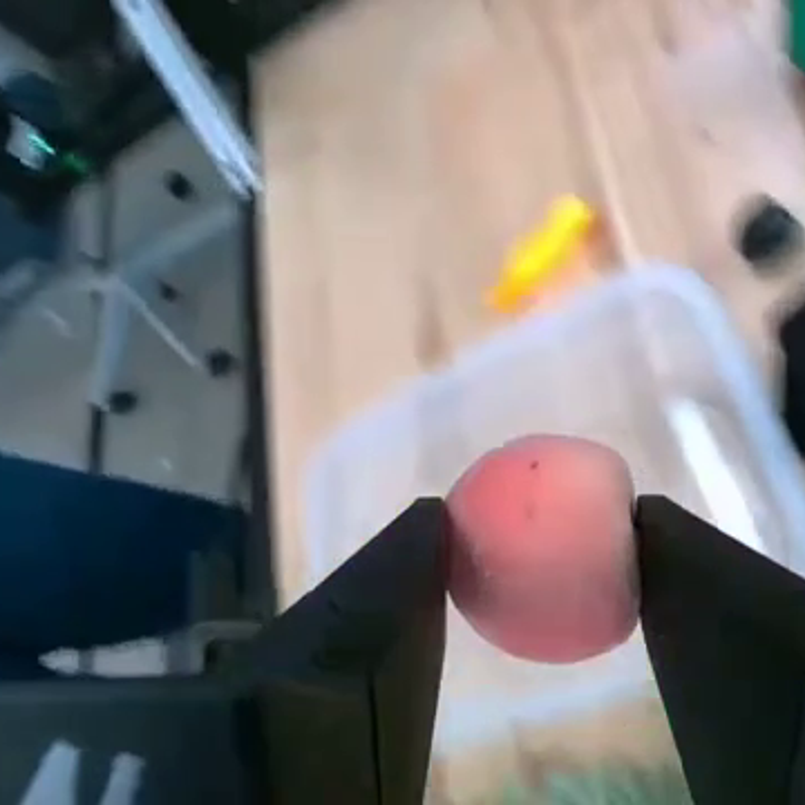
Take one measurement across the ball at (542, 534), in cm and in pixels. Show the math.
Real size ≈ 3.1 cm
Endpoints: (540, 436), (546, 660)
Size in the image = √((546 − 540)² + (660 − 436)²) = 224 px
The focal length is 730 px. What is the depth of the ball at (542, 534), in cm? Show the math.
Depth = focal length × real size / size in the image = 730 × 3.1 / 224 = 10.1 cm
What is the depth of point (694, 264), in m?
0.314
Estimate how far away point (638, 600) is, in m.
0.099
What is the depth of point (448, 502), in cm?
10.6
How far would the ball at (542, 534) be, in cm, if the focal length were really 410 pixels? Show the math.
Depth = focal length × real size / size in the image = 410 × 3.1 / 224 = 5.7 cm
